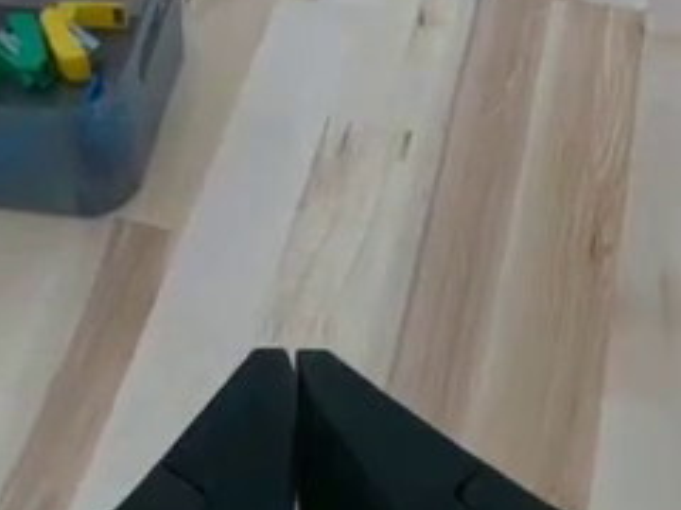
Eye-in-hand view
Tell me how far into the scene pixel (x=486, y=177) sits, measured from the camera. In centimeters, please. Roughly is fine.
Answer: 41 centimeters
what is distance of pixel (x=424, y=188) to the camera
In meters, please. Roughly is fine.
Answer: 0.41 meters
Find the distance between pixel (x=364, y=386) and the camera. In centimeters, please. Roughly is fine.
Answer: 10 centimeters
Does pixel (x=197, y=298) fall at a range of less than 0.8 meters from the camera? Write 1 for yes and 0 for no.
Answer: 1
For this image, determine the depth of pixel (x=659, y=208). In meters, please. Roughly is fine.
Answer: 0.40 meters
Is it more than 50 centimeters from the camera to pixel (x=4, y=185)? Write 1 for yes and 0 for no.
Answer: 0
